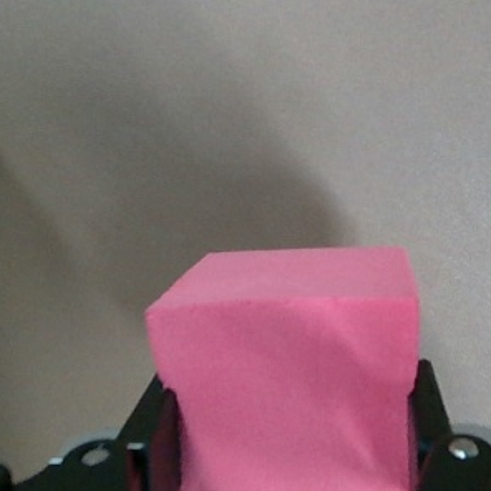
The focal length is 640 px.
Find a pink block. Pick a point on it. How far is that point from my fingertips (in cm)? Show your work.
Where the fingertips would meet: pixel (296, 388), depth ≈ 16.4 cm
Pink block: pixel (286, 350), depth ≈ 13.9 cm
Forward = object depth − fingertip depth = 13.9 − 16.4 = -2.5 cm
Right of the fingertips ≈ -0.1 cm
Down from the fingertips ≈ -1.7 cm
Total distance = √(forward² + right² + down²) = √((-2.5)² + (-0.1)² + (-1.7)²) = 3.0 cm
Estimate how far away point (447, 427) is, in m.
0.125
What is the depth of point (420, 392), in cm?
13.8
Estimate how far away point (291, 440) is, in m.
0.140
